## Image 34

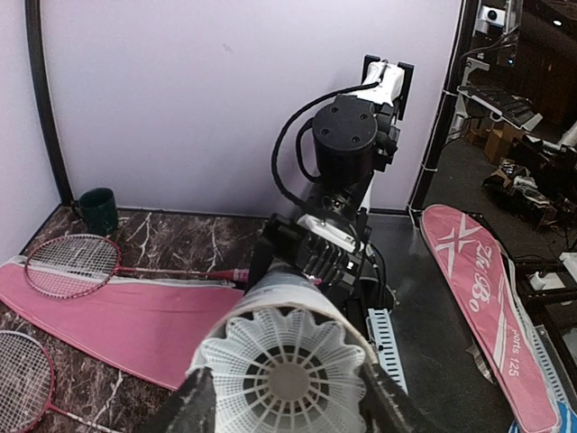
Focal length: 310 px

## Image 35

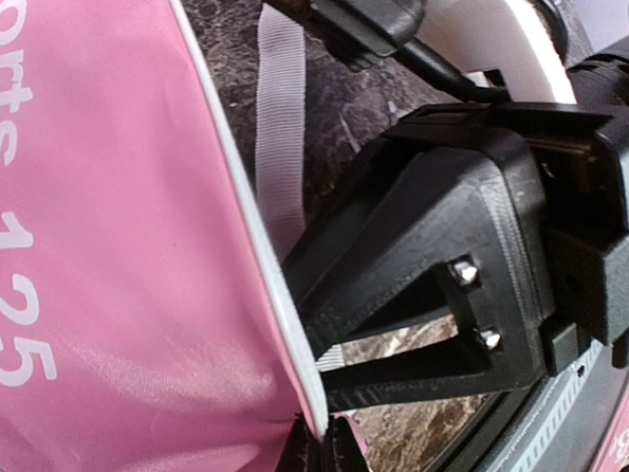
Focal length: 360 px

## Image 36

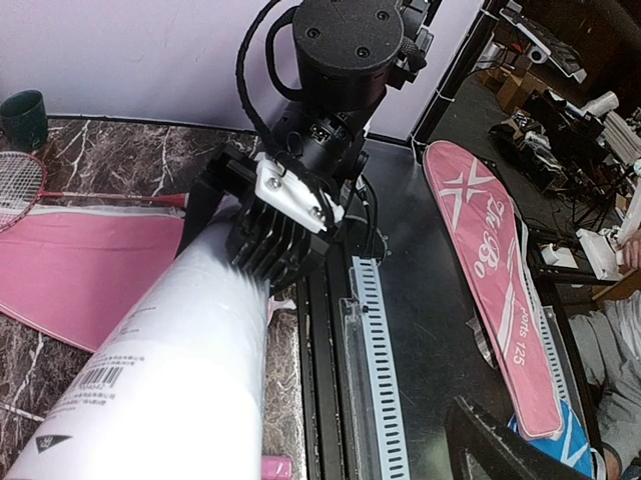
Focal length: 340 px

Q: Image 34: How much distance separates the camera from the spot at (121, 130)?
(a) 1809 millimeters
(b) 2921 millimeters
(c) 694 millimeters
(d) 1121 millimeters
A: c
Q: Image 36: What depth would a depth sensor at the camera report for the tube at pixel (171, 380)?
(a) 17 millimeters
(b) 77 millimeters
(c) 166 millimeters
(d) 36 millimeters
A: b
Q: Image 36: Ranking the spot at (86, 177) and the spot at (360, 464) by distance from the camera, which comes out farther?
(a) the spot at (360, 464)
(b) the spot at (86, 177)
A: b
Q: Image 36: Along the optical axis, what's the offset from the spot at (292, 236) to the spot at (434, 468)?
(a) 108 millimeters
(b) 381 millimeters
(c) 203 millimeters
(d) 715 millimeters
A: c
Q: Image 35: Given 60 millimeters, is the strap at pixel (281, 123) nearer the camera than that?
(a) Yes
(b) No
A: b
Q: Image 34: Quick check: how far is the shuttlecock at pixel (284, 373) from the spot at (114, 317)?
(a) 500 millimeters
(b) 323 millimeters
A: a
